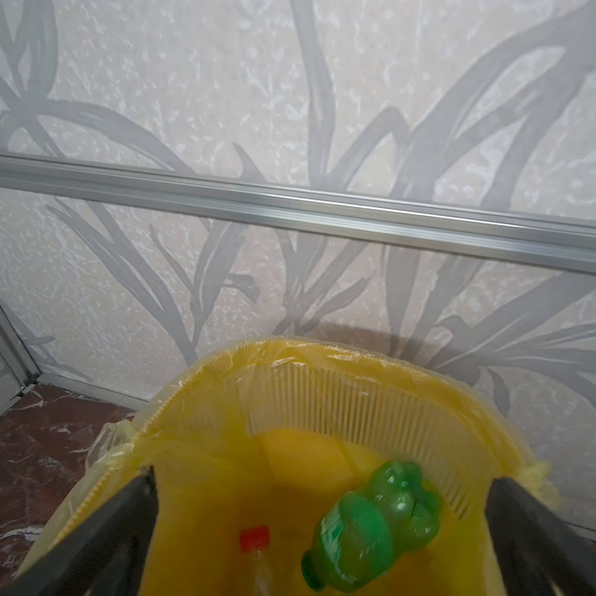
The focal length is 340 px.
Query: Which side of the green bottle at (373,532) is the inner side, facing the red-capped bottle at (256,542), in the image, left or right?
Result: left
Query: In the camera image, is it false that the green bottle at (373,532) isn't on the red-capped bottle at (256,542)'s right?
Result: yes
